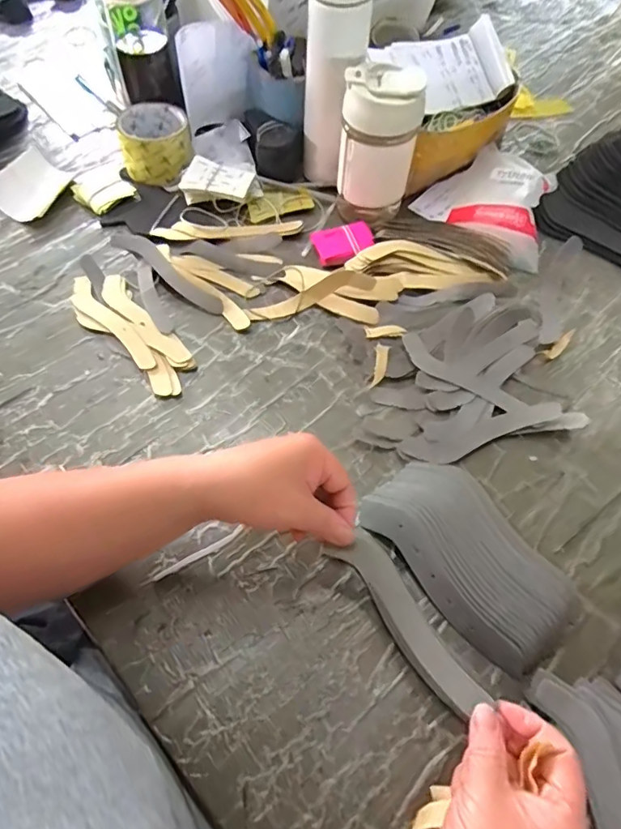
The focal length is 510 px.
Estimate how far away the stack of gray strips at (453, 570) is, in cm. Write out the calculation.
Endpoints: (393, 476), (555, 649)
Physical span ≈ 19.3 cm
Span in the image = √((555 − 393)² + (649 − 476)²) = 237 px
Distance from the camera = focal length × physical span ÷ span in the image = 510 × 19.3 ÷ 237 = 41.5 cm
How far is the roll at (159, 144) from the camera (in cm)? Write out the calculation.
Endpoints: (154, 102), (155, 186)
Physical span ≈ 10.8 cm
Span in the image = √((155 − 154)² + (186 − 102)²) = 84 px
Distance from the camera = focal length × physical span ÷ span in the image = 510 × 10.8 ÷ 84 = 65.6 cm
